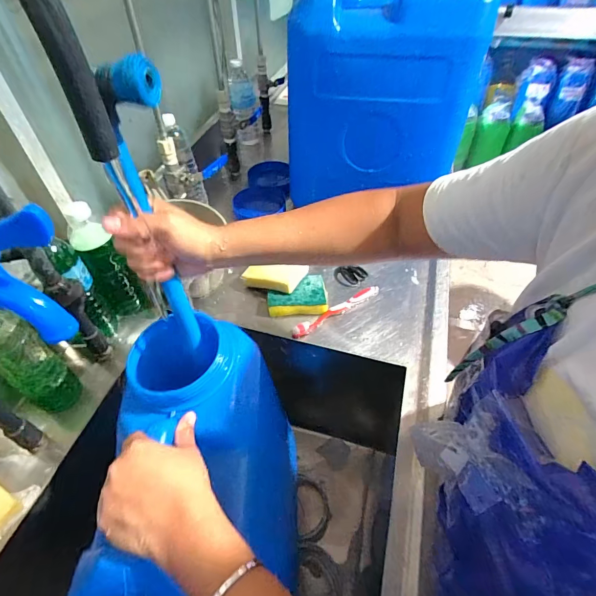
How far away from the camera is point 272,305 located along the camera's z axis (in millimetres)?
631

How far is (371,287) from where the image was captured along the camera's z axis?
67.6 cm

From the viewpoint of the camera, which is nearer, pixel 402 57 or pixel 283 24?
pixel 402 57

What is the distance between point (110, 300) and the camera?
0.600 m

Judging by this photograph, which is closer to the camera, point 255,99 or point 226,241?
point 226,241

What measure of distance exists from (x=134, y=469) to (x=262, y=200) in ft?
2.173

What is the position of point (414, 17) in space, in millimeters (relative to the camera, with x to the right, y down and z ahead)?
(174, -420, 554)

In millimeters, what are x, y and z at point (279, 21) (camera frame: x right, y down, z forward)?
(-63, -953, 1277)

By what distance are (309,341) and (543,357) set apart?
1.284ft

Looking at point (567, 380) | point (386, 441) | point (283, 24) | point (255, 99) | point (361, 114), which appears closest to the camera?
point (567, 380)

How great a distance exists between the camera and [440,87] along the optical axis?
619 millimetres

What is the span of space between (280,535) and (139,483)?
0.507 meters

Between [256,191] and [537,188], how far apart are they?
67.5cm

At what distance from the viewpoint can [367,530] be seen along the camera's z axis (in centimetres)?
72.4

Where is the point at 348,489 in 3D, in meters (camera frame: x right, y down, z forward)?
(0.105, 0.402, 0.778)

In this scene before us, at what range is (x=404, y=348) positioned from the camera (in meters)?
0.602

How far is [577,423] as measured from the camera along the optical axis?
225mm

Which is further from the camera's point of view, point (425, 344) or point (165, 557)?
point (425, 344)

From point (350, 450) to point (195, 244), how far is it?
64.2cm

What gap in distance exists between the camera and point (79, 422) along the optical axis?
0.549m

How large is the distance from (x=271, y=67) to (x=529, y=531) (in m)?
1.569

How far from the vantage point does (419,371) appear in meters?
0.565

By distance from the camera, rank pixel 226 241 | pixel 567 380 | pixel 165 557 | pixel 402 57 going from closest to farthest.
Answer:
pixel 567 380, pixel 165 557, pixel 226 241, pixel 402 57
